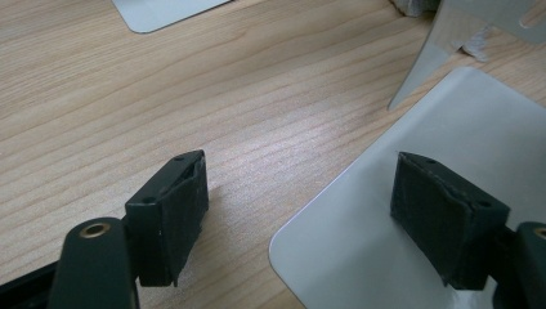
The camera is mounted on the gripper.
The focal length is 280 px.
Of the two, the point at <16, 160> and the point at <62, 39>, which is closest to the camera?
point at <16, 160>
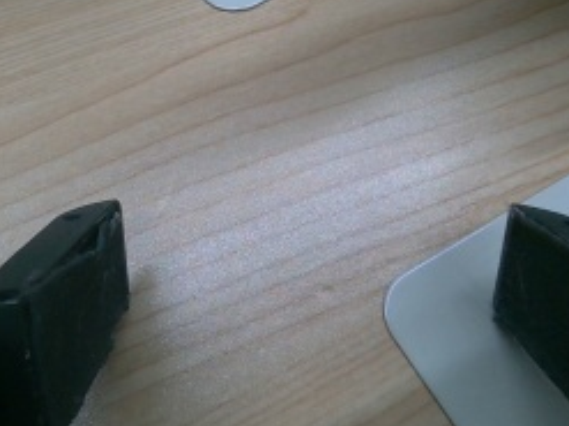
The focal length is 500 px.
Of the two, the point at <507, 422> and the point at <390, 196>, which is closest to the camera?
point at <507, 422>
